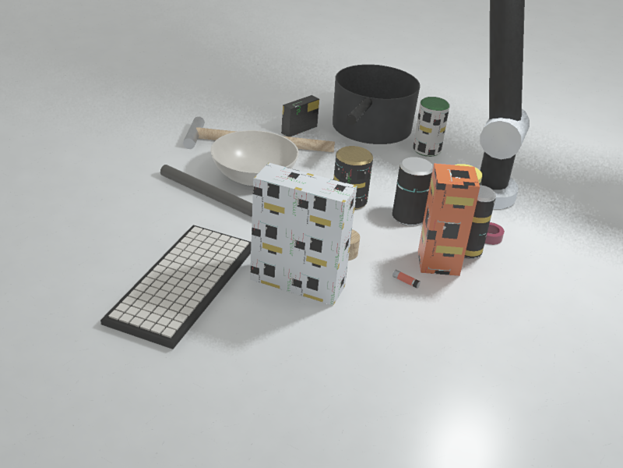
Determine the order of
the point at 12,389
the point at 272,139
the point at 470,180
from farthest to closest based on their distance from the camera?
the point at 272,139, the point at 470,180, the point at 12,389

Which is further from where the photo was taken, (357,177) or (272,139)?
(272,139)

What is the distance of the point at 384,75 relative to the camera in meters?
1.91

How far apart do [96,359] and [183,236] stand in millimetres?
324

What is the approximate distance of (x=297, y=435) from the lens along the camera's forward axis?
1078 millimetres

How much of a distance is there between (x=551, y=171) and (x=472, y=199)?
1.730ft

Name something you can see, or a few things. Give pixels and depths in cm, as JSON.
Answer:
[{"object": "keyboard", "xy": [178, 287], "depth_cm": 129.8}, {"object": "battery", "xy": [406, 278], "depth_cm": 137.1}]

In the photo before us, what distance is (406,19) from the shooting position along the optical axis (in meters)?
2.54

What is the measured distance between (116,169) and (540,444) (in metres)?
1.00

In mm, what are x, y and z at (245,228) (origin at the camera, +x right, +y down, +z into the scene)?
(-126, -11, 1486)

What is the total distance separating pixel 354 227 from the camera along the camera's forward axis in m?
1.51

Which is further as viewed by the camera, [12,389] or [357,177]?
[357,177]

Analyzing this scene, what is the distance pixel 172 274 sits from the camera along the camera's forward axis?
4.357ft

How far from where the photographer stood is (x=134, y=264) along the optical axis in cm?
136.8

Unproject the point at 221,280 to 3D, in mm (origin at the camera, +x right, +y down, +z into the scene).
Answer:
(-154, 79, 1327)

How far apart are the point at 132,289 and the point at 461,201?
571mm

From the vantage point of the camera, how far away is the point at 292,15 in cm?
248.8

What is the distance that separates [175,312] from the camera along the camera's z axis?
1.25 meters
